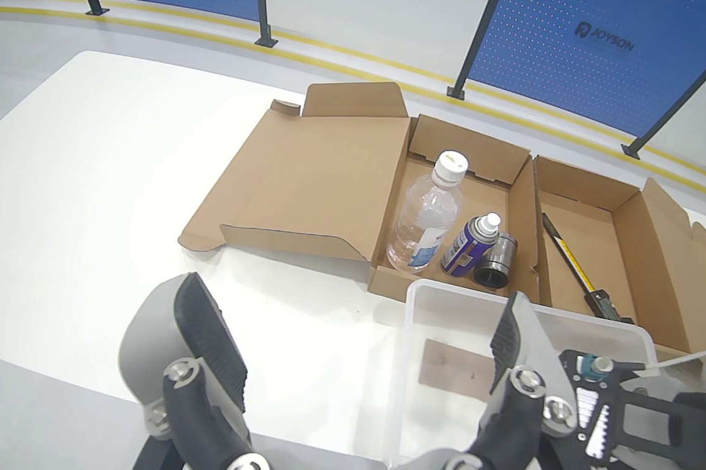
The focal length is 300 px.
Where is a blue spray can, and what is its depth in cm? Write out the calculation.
Pixel: (478, 235)
Edge pixels: (460, 233), (483, 253)
Apparent size = √((483 - 460)² + (253 - 233)²) = 30 px
Physical size ≈ 3.9 cm
Distance = focal length · physical size / apparent size = 300 · 3.9 / 30 = 39.0 cm
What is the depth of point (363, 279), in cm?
42.5
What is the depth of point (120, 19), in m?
2.144
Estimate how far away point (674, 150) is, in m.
2.120
